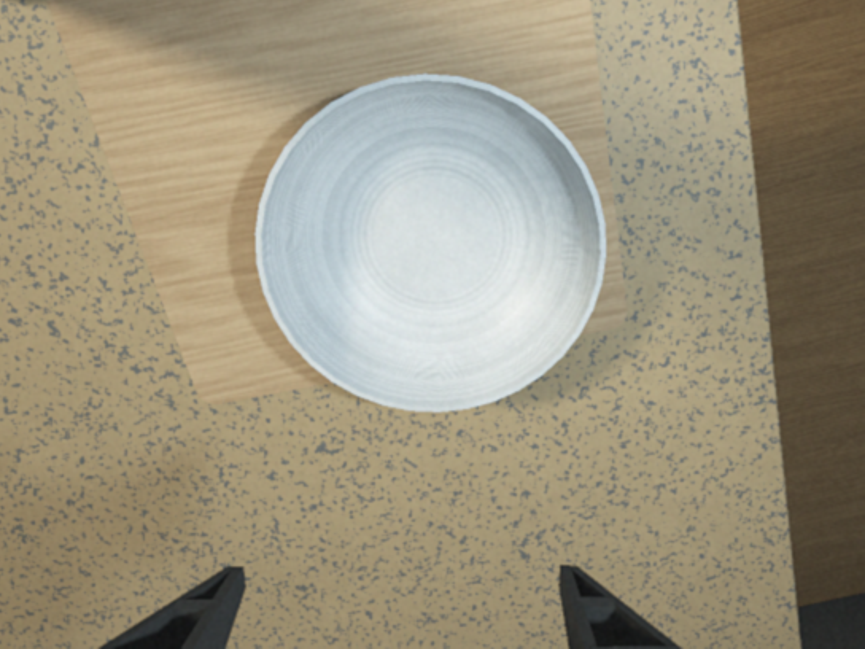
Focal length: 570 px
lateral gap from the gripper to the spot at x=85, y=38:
Left: 21 cm
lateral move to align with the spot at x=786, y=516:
Right: 27 cm
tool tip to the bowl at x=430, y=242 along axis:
26 cm
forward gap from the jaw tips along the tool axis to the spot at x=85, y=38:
27 cm
